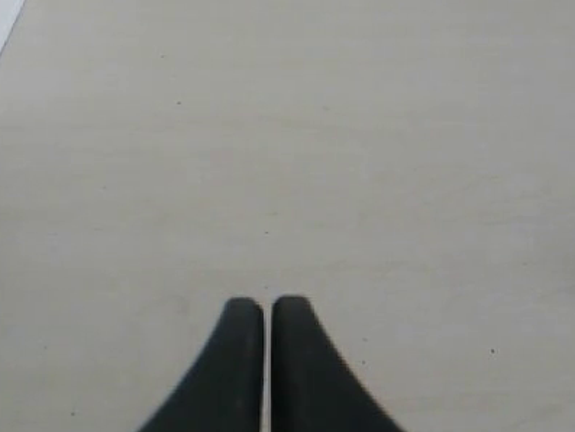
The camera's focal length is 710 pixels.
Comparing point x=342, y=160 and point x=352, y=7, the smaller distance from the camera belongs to point x=342, y=160.
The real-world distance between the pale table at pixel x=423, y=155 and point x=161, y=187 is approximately 167 millimetres.
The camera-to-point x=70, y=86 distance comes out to 495 millimetres.
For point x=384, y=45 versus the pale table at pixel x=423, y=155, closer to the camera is the pale table at pixel x=423, y=155.
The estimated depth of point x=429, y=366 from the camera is 333 millimetres.
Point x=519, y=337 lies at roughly 349 millimetres from the camera.
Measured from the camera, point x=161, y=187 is 418 millimetres away.
